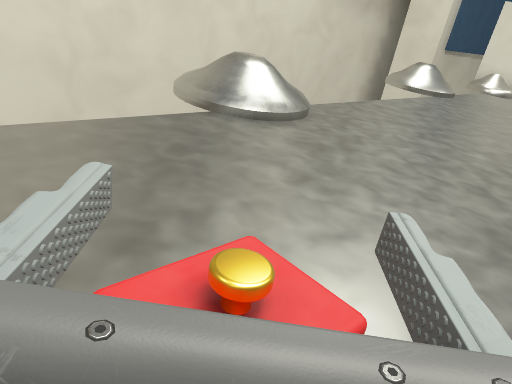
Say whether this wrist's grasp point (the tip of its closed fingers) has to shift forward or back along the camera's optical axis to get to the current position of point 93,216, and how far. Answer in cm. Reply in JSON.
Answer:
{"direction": "back", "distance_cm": 2.2}

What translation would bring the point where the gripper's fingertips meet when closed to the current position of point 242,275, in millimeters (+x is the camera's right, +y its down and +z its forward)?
(-5, 41, 67)

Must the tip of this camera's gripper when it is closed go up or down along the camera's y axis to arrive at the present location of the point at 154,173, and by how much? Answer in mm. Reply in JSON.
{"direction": "up", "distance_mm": 39}

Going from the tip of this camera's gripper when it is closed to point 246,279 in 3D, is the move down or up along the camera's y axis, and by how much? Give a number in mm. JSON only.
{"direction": "down", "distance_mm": 42}

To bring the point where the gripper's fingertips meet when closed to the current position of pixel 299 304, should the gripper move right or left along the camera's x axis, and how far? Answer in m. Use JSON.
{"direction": "right", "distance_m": 0.031}

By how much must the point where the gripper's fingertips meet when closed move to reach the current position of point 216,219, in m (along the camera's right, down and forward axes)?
(-0.055, 0.033, 0.427)

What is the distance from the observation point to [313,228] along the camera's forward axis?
0.617 m

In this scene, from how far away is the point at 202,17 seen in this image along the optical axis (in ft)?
10.092

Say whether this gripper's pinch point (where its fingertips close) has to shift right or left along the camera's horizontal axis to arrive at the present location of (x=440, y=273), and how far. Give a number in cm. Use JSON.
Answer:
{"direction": "right", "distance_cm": 6.0}

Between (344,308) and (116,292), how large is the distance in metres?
0.146

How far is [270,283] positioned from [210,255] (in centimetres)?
7.4

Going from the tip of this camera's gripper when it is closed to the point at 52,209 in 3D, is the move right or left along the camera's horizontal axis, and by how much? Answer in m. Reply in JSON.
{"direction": "left", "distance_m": 0.058}

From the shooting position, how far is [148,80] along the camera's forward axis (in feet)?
9.807

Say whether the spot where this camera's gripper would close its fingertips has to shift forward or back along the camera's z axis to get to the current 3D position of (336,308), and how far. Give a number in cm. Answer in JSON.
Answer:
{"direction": "forward", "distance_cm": 10.1}

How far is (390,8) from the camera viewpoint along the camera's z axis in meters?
4.749

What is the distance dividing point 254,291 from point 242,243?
0.300 ft

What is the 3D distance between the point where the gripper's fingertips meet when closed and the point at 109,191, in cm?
5.5

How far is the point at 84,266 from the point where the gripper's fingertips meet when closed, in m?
0.351

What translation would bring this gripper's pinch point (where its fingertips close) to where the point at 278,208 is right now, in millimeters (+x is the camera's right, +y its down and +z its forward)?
(40, 20, 493)

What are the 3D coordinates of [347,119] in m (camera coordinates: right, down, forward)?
(0.297, -0.235, 1.305)
